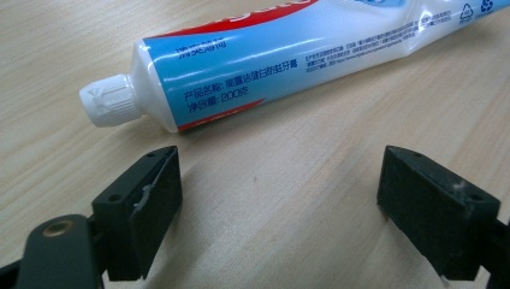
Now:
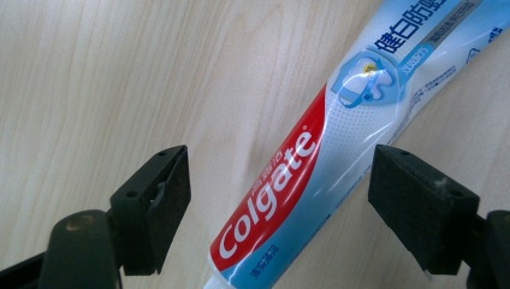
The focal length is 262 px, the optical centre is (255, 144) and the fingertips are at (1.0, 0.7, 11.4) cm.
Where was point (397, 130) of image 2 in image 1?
[389, 32]
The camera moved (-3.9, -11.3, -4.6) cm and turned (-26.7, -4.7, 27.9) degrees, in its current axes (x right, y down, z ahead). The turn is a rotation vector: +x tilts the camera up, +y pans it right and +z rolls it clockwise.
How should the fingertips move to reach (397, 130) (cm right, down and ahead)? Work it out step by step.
Match in image 1: (389, 32)
Lens distortion: small
With the camera's turn undone = (389, 32) rotated by (26.7, 4.7, -27.9) degrees = (347, -280)
Parallax in y = -280 - 130 = -410 px
Pixels from centre = -280 - 144 = -424 px
Depth = (focal length * move down - pixels from centre * move ahead) / parallax = (262 * (-11.3) - (-424) * (-4.6)) / (-410) = (-2960.6 - 1950.4) / (-410) = -4911 / (-410) = 12.0 cm
Right of the camera = (x - centre x) * depth / focal length = (397 - 255) * 12.0 / 262 = 6.5 cm
Down from the camera = (y - centre y) * depth / focal length = (130 - 144) * 12.0 / 262 = -0.6 cm
From the fingertips = (right, down, depth) - fingertips = (6.5, -0.6, 12.0) - (1.0, 0.7, 11.4) = (5.5, -1.3, 0.6) cm
Between the fingers? no
